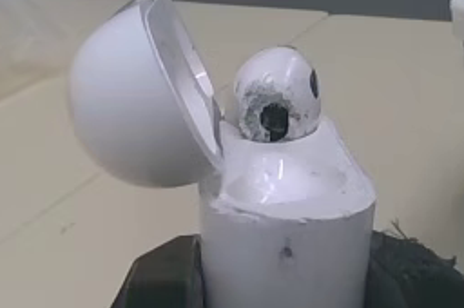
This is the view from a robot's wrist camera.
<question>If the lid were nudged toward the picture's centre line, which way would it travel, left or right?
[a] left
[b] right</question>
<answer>[b]</answer>
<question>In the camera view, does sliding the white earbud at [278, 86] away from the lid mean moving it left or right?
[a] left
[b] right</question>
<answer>[b]</answer>
